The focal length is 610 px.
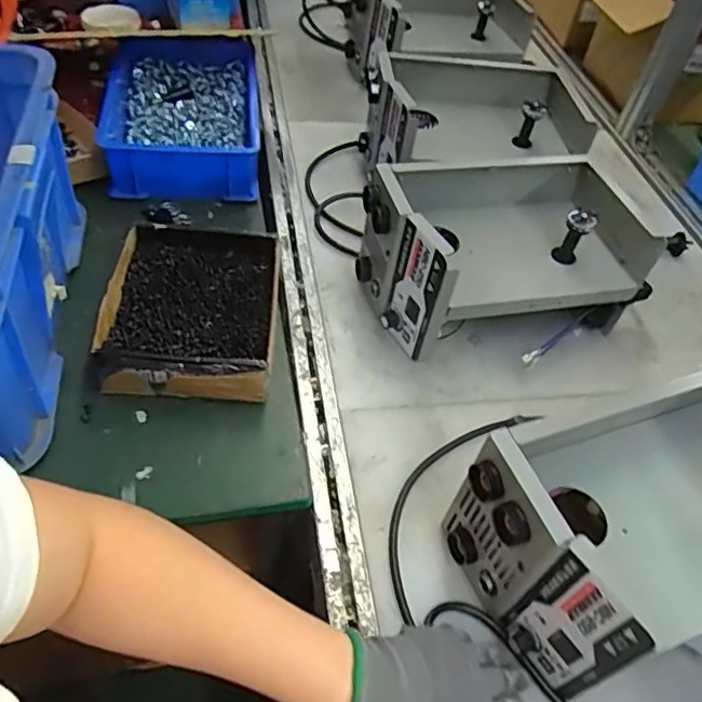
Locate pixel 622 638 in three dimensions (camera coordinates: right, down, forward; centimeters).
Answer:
(17.7, 18.7, 39.5)

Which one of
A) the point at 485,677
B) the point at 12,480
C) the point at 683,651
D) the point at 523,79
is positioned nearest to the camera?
the point at 12,480

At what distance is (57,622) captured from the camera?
344 mm

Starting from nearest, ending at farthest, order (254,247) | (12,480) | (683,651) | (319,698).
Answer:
(12,480)
(319,698)
(683,651)
(254,247)

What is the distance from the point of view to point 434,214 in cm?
71.8

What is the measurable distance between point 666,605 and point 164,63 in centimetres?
93.1

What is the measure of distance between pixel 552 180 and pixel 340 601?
0.54 m

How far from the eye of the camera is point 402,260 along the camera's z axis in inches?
25.37

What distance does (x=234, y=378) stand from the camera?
57.8cm

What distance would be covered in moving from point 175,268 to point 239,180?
0.614ft

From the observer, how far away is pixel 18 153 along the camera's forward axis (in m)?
0.50

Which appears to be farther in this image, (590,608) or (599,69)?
(599,69)

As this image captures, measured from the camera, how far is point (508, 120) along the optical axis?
0.95 m

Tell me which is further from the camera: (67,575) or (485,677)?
(485,677)

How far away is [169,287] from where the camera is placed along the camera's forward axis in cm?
67.7

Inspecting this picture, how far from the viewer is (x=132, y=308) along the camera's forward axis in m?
0.65

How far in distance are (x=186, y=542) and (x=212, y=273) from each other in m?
0.38

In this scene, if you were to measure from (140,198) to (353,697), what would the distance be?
0.65 m

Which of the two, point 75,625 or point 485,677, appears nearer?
point 75,625

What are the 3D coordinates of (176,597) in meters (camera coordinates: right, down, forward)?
(-0.106, 0.150, 0.369)

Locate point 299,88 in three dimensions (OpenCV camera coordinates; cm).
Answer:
(-9.7, -49.6, 114.5)

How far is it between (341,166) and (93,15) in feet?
1.73

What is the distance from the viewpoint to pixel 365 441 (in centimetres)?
61.5
